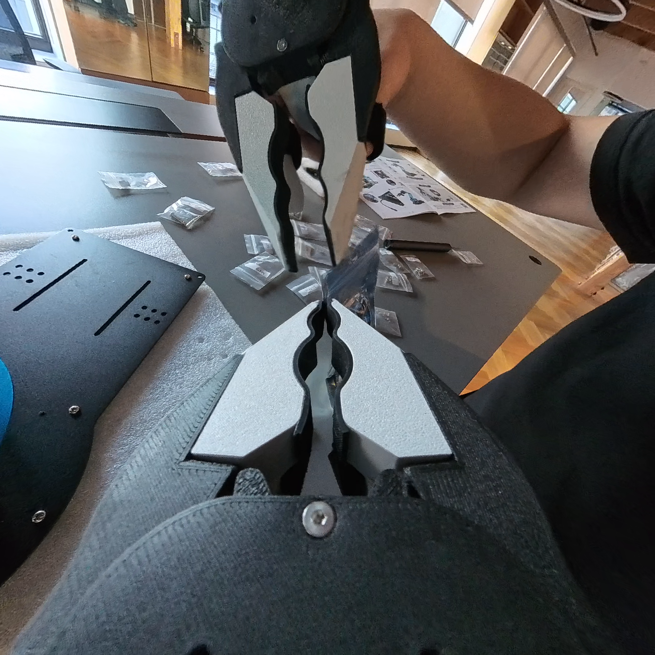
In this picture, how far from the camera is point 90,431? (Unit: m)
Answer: 0.167
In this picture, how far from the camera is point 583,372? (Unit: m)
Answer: 0.193
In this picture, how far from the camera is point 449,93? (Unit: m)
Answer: 0.229
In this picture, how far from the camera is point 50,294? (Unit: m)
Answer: 0.212
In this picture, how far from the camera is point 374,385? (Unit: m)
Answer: 0.083
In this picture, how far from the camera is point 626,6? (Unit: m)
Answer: 2.214
